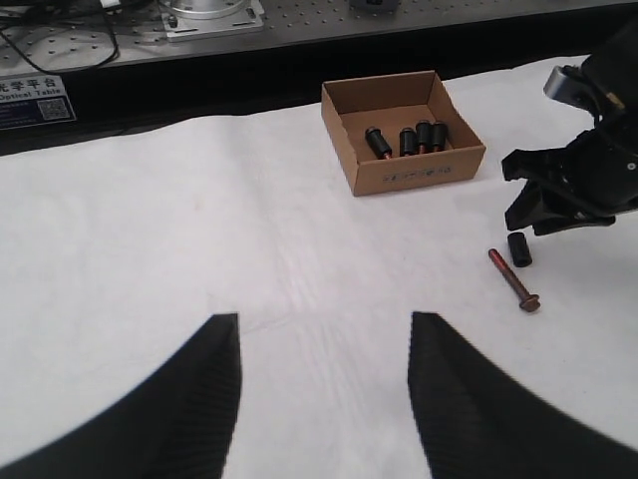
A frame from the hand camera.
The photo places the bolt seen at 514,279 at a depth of 497 mm.
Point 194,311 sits 470 mm from the camera.
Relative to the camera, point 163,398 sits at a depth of 79 mm.
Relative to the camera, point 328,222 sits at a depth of 545 mm.
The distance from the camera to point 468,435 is 81 mm.
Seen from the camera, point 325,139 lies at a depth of 628 mm.
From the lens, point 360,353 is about 452 mm away.
